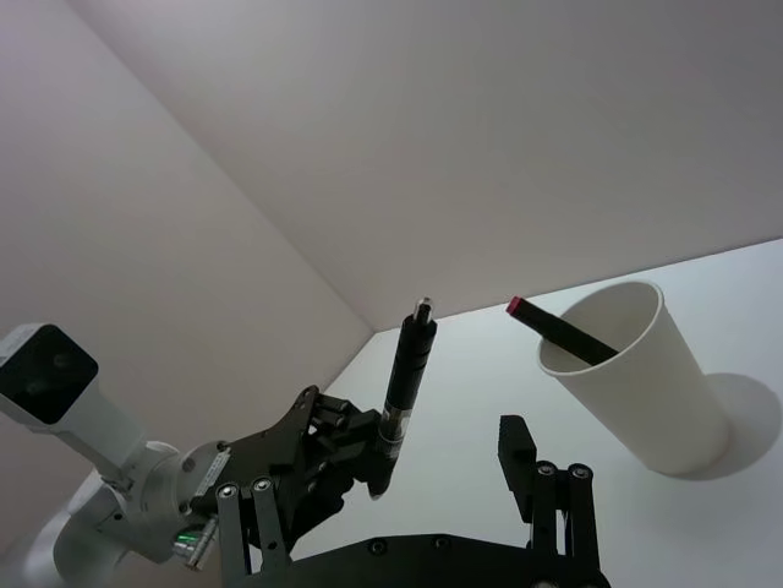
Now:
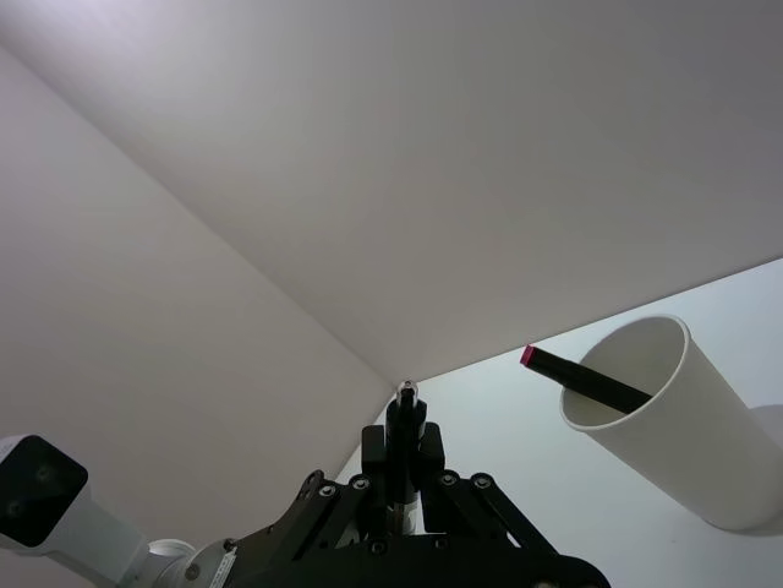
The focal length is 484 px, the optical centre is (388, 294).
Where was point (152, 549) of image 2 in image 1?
[148, 444]
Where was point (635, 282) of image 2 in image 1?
[622, 250]
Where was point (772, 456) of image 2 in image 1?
[715, 415]
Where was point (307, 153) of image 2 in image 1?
[317, 83]
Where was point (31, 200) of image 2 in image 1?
[25, 97]
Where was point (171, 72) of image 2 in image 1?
out of view
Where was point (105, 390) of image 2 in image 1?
[95, 299]
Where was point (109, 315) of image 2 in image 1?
[102, 226]
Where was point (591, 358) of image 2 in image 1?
[571, 313]
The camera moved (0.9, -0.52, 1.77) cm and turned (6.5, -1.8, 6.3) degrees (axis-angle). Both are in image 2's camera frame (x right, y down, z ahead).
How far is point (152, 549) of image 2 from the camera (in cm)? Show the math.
Same point in image 1: (148, 444)
Lens distortion: small
Corrected for the turn = (148, 444) rotated by (-6.5, 1.8, -6.3) degrees = (178, 530)
Disparity in x = 178 − 152 = 26 px
Pixels from centre = 178 − 388 = -210 px
Depth = (focal length × move right − pixels from centre × move ahead) / disparity = (484 × 0.9 − (-210) × 1.77) / 26 = (435.6 − (-371.7)) / 26 = 807.3 / 26 = 31.0 cm
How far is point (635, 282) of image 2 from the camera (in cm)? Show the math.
Same point in image 1: (622, 250)
Lens distortion: small
Corrected for the turn = (622, 250) rotated by (-6.5, 1.8, -6.3) degrees = (636, 278)
Disparity in y = 278 − 282 = -4 px, too small to triangulate
Depth by eye ≈ 51.9 cm
